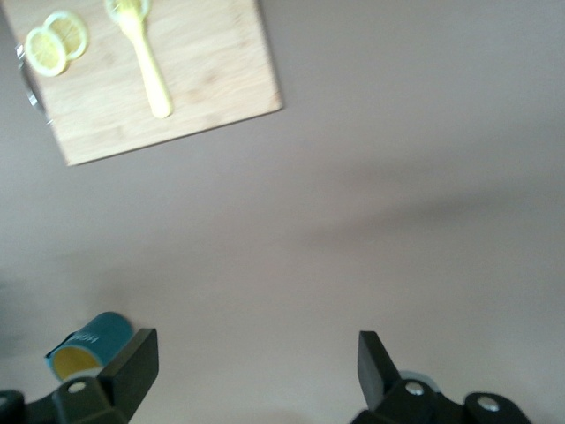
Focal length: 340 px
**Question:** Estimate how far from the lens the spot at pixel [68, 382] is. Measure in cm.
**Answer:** 10.6

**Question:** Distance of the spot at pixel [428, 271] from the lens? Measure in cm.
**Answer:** 52.4

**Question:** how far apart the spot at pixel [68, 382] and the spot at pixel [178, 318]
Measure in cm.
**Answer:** 50.5

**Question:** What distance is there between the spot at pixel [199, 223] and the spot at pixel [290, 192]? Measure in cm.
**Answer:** 15.3

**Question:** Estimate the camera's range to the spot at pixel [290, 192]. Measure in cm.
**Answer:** 50.8

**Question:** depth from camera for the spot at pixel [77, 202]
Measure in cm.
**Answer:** 54.1

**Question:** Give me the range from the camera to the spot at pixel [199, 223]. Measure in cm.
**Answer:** 53.4

